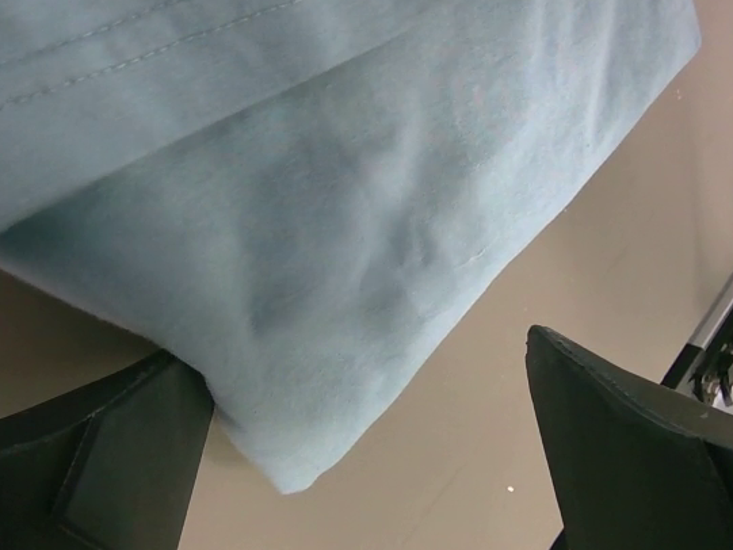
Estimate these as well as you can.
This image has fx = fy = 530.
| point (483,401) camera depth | 25.9 cm |
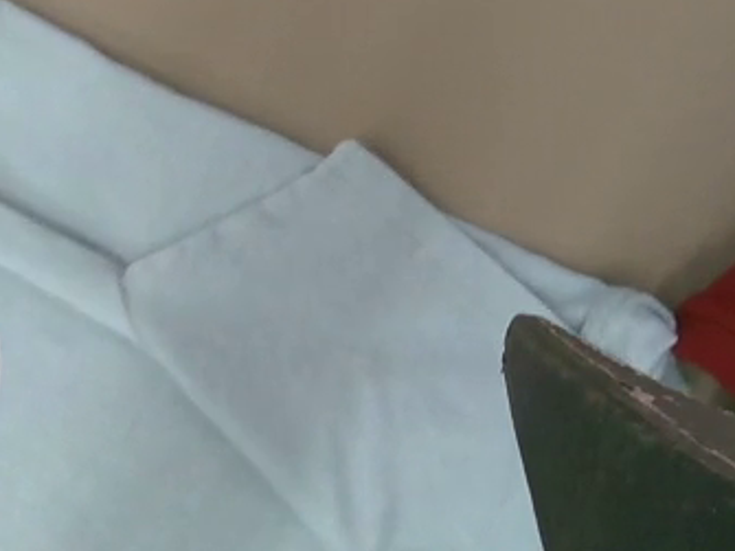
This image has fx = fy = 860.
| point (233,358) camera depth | 38.5 cm |
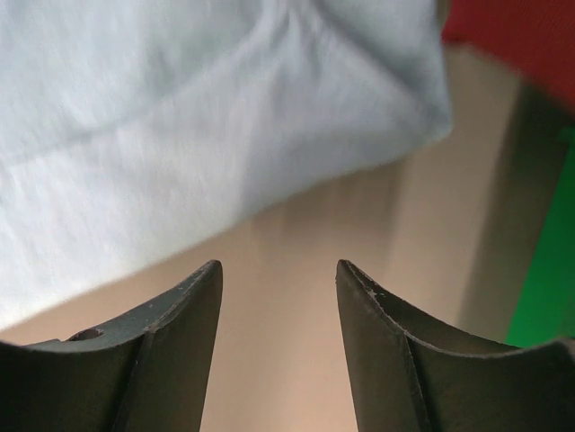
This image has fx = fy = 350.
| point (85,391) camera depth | 5.1 cm |
